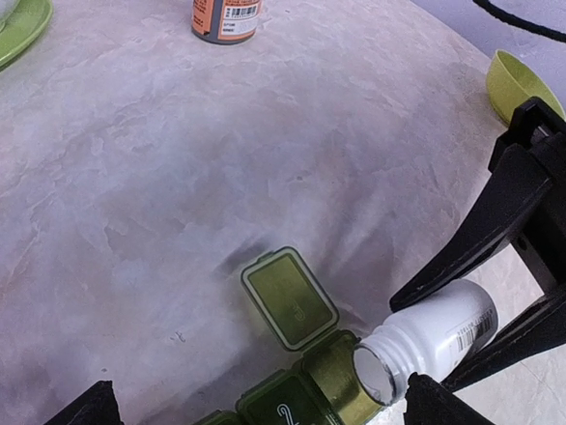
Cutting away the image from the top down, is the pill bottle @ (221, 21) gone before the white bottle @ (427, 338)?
yes
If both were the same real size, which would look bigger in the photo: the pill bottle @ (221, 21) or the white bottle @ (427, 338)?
the white bottle
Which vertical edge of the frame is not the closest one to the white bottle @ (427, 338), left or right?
left
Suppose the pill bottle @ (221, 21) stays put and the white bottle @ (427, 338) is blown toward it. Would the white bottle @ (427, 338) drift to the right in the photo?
no
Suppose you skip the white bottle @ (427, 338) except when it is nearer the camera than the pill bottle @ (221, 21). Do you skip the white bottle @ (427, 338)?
no
